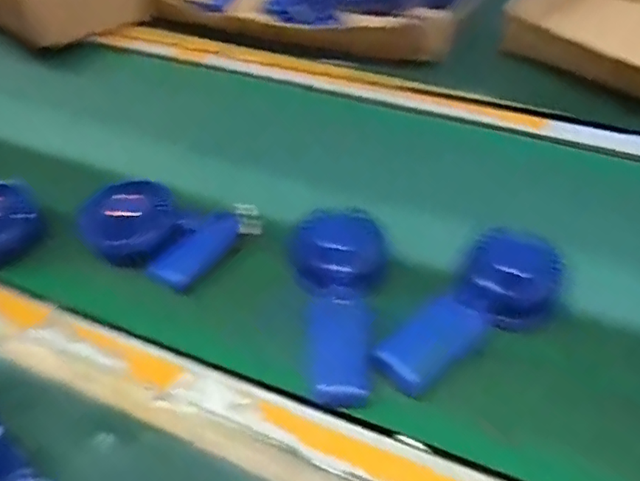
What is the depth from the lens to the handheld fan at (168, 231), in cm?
51.8
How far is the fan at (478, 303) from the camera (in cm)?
43.7
